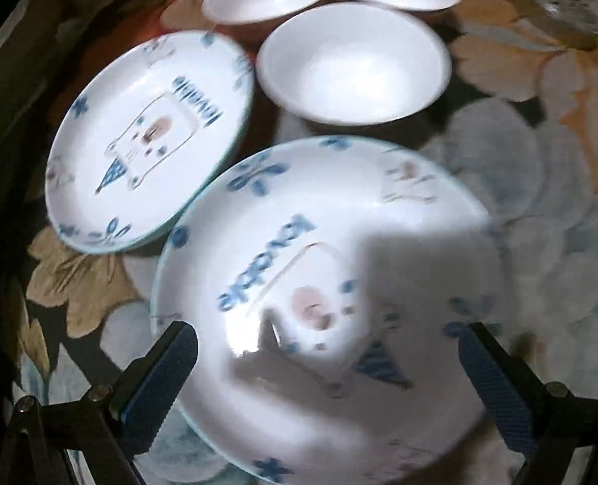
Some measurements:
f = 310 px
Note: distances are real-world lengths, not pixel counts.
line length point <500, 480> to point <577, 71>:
38.1 cm
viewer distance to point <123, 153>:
21.6 cm
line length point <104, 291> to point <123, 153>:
10.6 cm
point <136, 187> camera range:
20.7 cm
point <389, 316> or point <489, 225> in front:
point <489, 225>
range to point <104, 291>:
20.0 cm
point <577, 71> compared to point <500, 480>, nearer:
point <500, 480>
